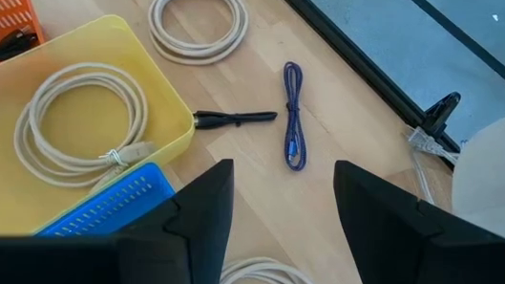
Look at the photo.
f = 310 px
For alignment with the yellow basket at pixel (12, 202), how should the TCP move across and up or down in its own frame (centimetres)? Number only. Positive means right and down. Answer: -28.5, 15.1
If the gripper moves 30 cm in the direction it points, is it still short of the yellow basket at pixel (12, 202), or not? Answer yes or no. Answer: No.
